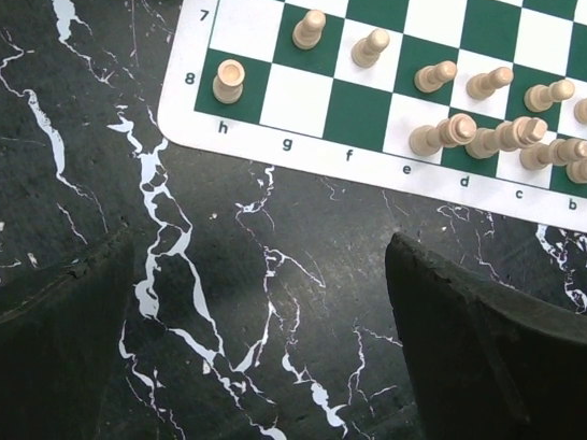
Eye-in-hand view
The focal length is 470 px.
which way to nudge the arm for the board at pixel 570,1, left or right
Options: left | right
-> right
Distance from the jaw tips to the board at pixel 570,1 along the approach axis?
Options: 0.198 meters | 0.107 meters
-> 0.198 meters
